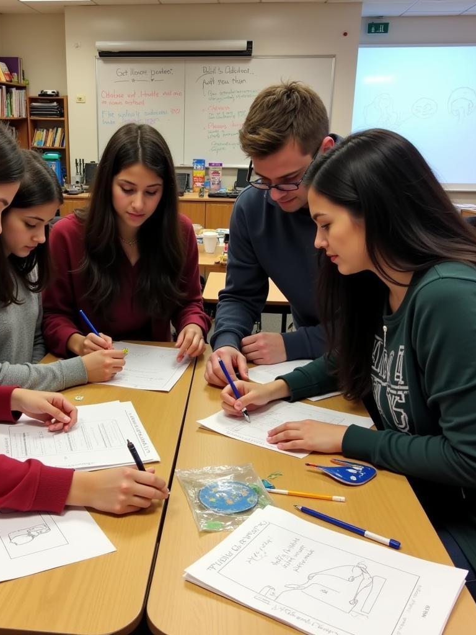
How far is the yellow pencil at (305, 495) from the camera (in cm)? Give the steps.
Opposite edges: (266, 490), (345, 500)
True span across the view: about 14.1 cm
Apparent span = sqrt((345 - 266)^2 + (500 - 490)^2) = 80 px
Focal length: about 540 px
Depth = focal length * true span / apparent span = 540 * 14.1 / 80 = 95.2 cm
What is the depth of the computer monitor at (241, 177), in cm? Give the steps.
Opposite edges: (244, 167), (240, 190)
True span across the view: about 24.8 cm
Apparent span = sqrt((244 - 240)^2 + (190 - 167)^2) = 23 px
Depth = focal length * true span / apparent span = 540 * 24.8 / 23 = 582.3 cm
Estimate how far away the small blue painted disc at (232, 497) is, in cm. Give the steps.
Opposite edges: (198, 497), (258, 497)
True span across the view: about 10.6 cm
Apparent span = 258 - 198 = 60 px
Depth = focal length * true span / apparent span = 540 * 10.6 / 60 = 95.4 cm
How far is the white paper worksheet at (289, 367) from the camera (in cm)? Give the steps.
Opposite edges: (252, 367), (337, 395)
True span across the view: about 24.9 cm
Apparent span = sqrt((337 - 252)^2 + (395 - 367)^2) = 89 px
Depth = focal length * true span / apparent span = 540 * 24.9 / 89 = 151.1 cm
